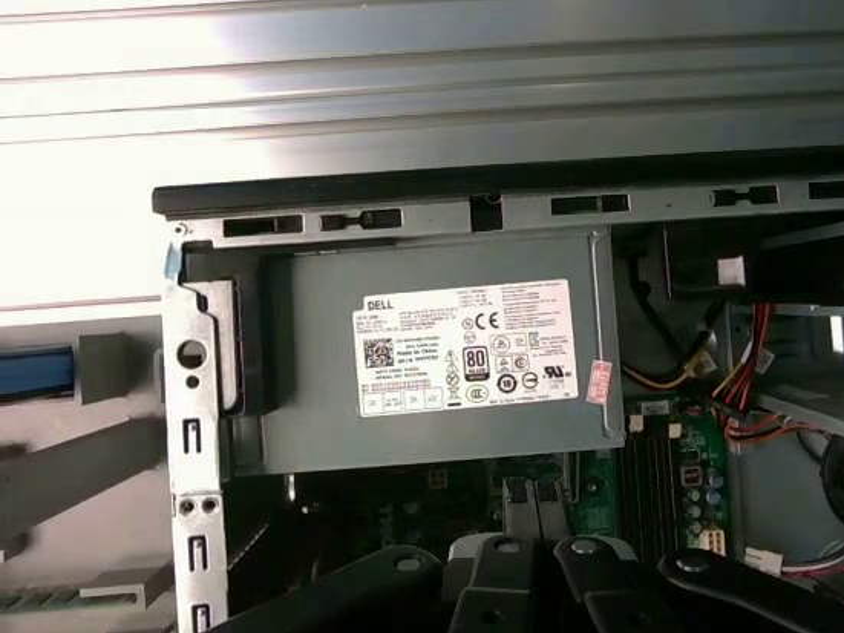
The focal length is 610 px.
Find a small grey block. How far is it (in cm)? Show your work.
Location: (101, 362)
Opposite edges: (100, 335), (104, 399)
Size in pixels = sqrt((104 - 100)**2 + (399 - 335)**2) = 64 px
Actual size ~ 3.6 cm
Depth = focal length * actual size / size in pixels = 610 * 3.6 / 64 = 34.3 cm
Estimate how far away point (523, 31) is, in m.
0.38
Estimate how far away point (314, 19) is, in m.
0.38
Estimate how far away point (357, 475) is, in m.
0.35
